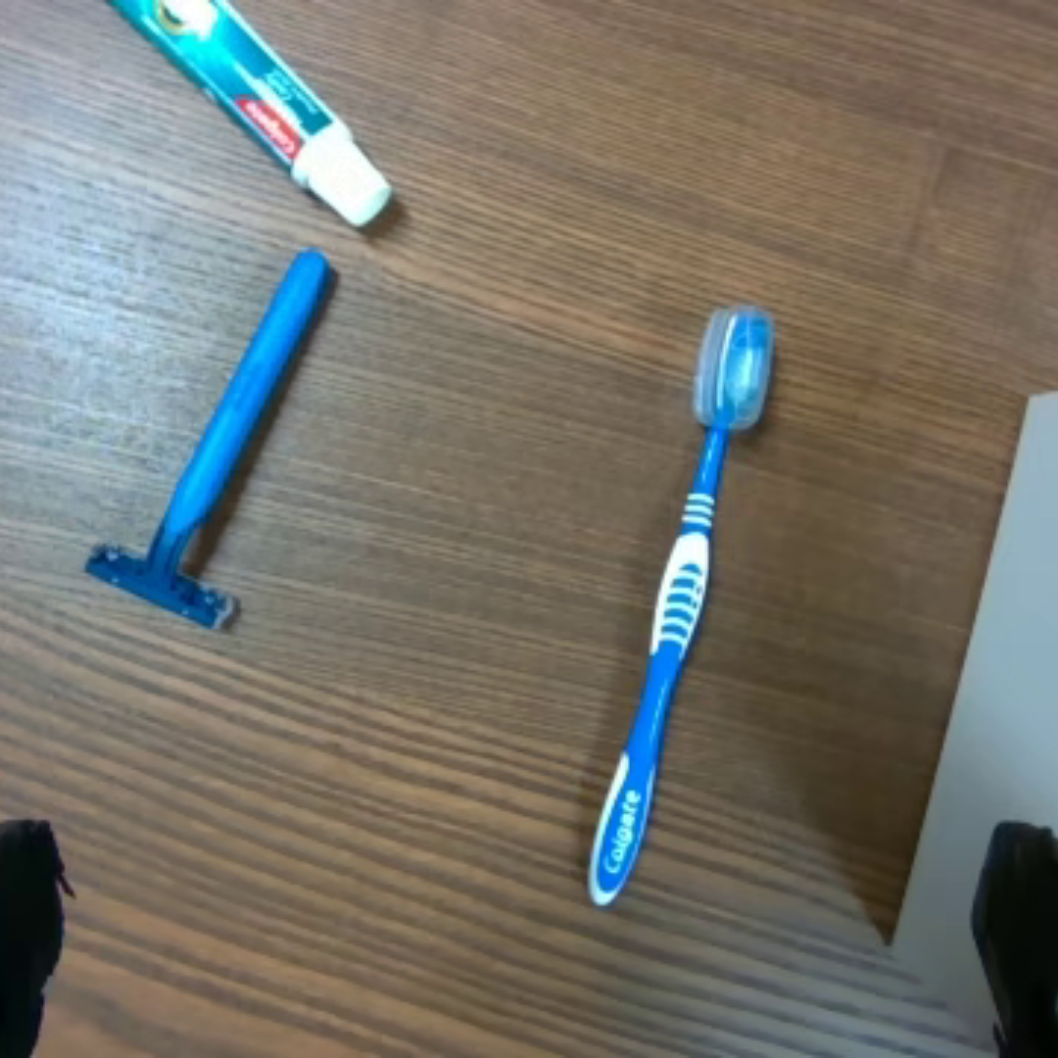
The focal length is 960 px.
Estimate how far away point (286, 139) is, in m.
0.269
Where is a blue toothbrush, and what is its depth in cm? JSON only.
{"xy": [736, 351], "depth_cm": 27.7}
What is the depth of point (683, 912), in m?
0.298
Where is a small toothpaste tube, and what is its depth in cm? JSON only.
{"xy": [265, 107], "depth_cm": 26.8}
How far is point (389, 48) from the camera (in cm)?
29.0
